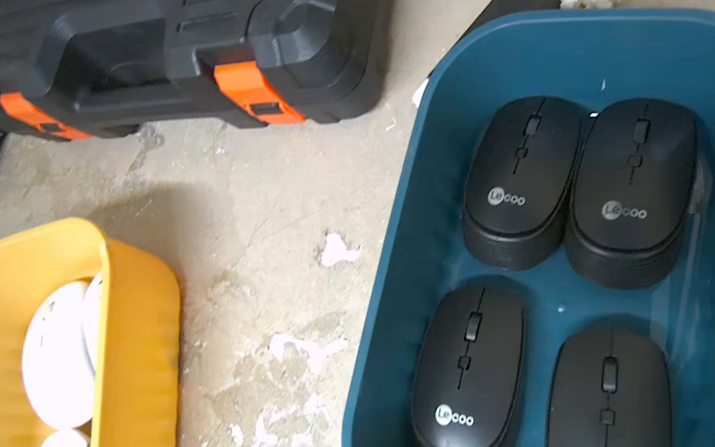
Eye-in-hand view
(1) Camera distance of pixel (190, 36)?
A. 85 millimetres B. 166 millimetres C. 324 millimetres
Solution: C. 324 millimetres
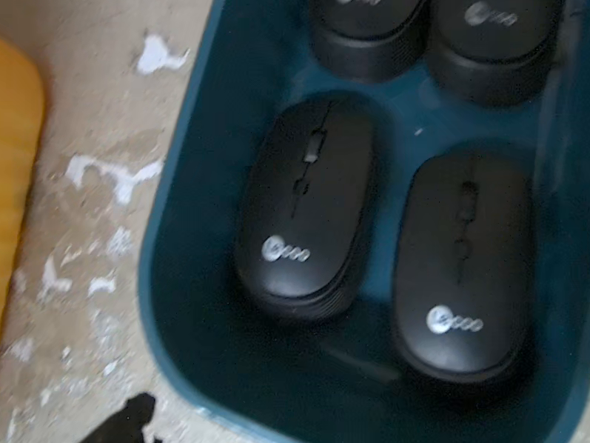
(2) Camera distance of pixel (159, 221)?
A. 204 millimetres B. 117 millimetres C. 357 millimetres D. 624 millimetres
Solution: A. 204 millimetres
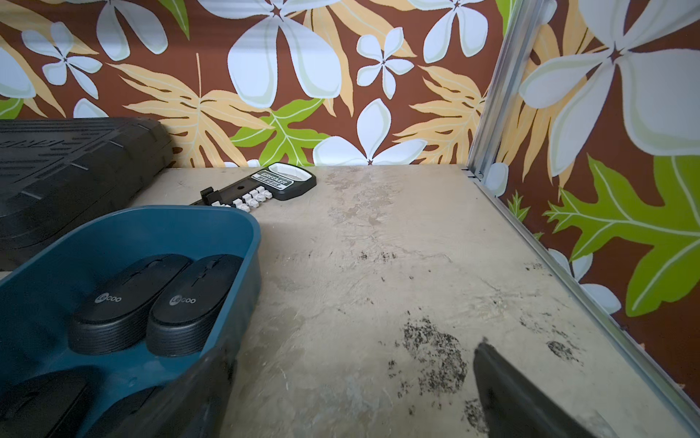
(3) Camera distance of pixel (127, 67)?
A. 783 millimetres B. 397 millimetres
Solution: B. 397 millimetres
